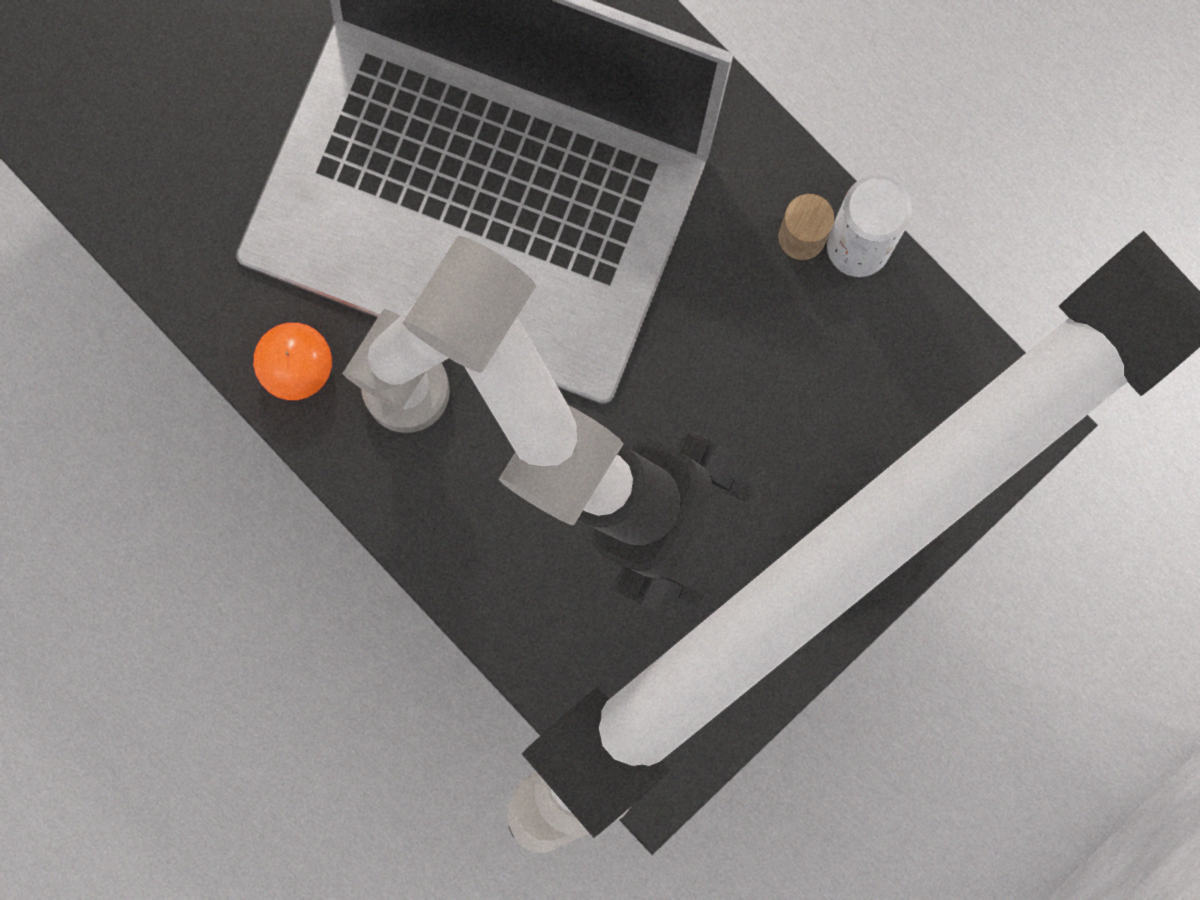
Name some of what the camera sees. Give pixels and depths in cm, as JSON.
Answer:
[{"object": "cylinder", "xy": [806, 226], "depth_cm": 183.2}, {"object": "laptop", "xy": [495, 163], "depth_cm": 189.1}]

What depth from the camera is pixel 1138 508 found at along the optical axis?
2488 millimetres

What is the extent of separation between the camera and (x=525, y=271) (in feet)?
6.17

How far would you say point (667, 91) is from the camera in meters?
1.79

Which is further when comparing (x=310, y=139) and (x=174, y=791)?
(x=174, y=791)

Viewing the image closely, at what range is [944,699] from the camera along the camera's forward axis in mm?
2457

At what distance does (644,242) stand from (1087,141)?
2.803 ft

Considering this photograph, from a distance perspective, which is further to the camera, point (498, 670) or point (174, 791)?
point (174, 791)

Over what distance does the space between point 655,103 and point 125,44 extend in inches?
18.14

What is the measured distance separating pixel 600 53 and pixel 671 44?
8.2 cm

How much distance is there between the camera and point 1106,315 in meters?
1.29

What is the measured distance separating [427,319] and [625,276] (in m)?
0.63

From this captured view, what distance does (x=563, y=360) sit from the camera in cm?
186.9

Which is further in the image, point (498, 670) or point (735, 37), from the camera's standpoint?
point (735, 37)

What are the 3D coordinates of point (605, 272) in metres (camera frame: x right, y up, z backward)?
(0.005, 0.147, -1.879)

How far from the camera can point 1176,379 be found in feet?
8.23

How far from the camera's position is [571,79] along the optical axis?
6.025ft

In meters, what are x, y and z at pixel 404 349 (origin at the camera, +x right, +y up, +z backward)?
(-0.127, 0.065, -1.480)
